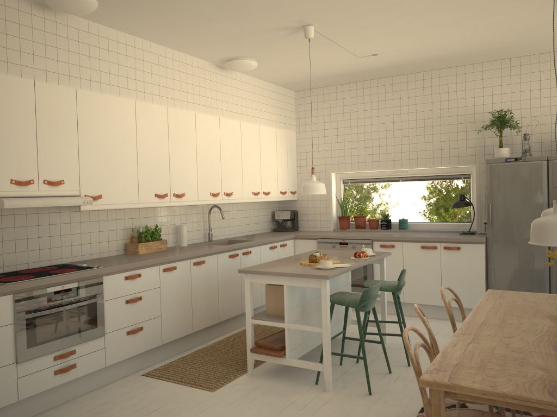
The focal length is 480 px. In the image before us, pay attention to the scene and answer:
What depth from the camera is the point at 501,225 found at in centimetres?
501

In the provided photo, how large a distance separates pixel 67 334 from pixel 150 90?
2254 mm

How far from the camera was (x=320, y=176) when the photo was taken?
664cm

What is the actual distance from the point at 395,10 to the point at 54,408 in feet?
12.9

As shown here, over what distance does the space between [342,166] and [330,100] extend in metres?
0.92

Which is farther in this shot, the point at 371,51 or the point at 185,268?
the point at 371,51

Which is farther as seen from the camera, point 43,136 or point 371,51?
point 371,51

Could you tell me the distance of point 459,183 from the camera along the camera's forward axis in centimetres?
588

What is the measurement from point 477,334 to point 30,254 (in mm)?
3249

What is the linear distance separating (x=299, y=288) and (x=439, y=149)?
294 centimetres

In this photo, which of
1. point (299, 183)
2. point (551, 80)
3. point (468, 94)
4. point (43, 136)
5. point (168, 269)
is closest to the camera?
point (43, 136)

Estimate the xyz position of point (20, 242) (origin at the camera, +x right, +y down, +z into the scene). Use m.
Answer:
(-1.98, 0.29, 3.71)

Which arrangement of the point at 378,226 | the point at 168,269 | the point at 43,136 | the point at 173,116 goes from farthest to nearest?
the point at 378,226
the point at 173,116
the point at 168,269
the point at 43,136

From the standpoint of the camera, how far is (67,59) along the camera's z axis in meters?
3.71

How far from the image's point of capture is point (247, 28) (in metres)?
4.18

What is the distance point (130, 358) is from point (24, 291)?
1.16 metres

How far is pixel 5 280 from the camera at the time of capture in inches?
125

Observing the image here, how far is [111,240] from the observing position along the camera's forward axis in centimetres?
444

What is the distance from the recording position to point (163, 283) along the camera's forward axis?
166 inches

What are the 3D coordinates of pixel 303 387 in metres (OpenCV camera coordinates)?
(0.19, 1.37, 3.60)

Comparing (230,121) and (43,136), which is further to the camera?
(230,121)

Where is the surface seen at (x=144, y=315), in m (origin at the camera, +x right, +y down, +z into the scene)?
(-1.12, 0.92, 4.04)

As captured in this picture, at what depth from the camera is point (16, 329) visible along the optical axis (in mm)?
3089
